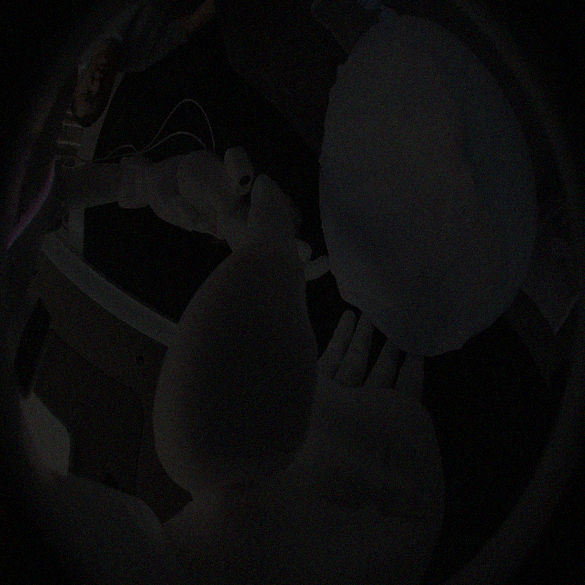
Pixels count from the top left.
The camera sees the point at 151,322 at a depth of 1.27 m.
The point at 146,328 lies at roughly 1.21 m from the camera.
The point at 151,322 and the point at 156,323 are 0.05 m apart.
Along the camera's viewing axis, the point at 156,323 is 1.31 m out.
